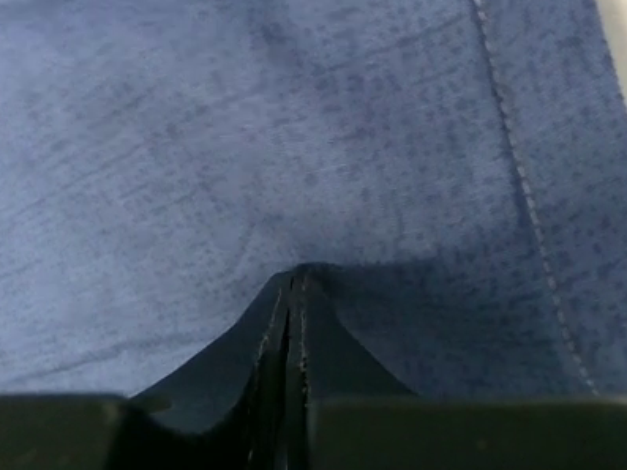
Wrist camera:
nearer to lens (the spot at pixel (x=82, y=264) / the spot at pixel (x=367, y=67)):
the spot at pixel (x=367, y=67)
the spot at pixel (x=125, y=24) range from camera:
14.9 cm
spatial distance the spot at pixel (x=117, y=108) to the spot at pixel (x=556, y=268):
11.1 cm
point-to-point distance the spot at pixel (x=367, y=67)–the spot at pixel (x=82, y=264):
10.6 cm
